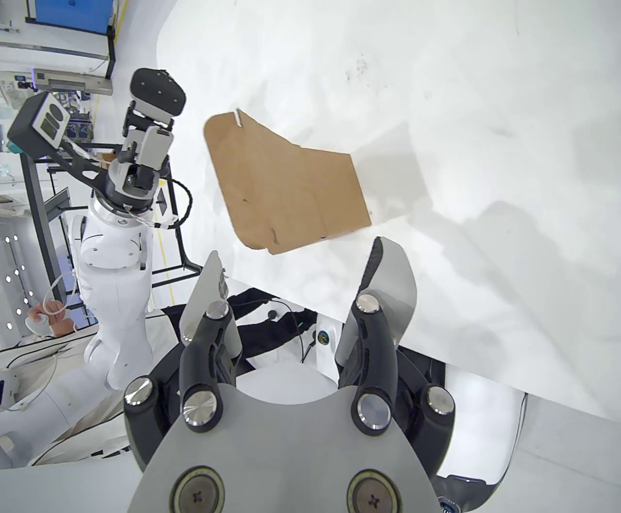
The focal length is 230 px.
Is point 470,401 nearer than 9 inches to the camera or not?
No
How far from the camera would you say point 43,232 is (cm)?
98.1 centimetres
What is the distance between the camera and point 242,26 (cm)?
32.5 centimetres
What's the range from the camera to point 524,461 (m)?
0.638 metres
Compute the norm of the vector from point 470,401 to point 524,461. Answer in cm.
47.1 centimetres
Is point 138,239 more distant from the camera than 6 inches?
Yes
